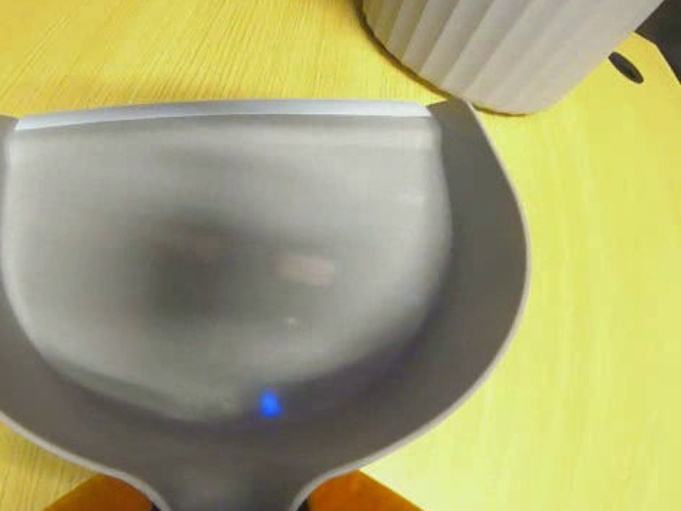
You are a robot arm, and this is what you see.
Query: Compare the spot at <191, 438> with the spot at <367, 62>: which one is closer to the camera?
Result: the spot at <191, 438>
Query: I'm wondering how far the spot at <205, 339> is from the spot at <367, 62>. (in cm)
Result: around 20.3 centimetres
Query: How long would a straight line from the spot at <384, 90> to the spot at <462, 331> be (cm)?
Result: around 16.7 centimetres
